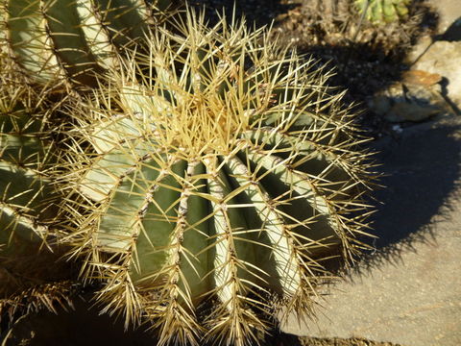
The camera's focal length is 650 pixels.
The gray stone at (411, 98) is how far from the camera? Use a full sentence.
Looking through the camera, the gray stone at (411, 98) is about 4.4 ft away.
